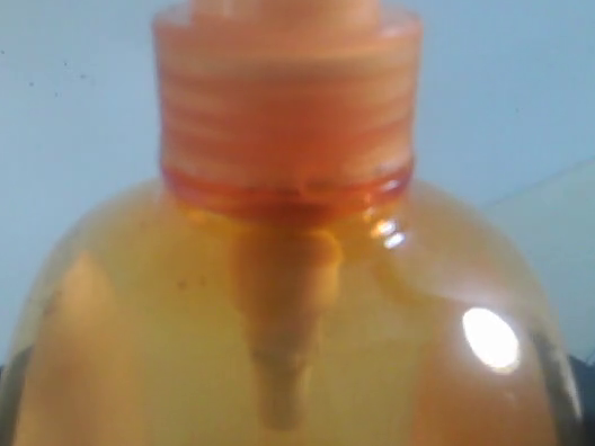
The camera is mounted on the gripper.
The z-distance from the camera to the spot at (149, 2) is 345 mm.
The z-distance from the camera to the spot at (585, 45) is 502 mm.
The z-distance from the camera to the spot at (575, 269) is 497 mm.
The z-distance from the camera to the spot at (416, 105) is 467 mm.
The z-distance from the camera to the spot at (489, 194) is 560 mm.
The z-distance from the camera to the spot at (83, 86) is 355 mm.
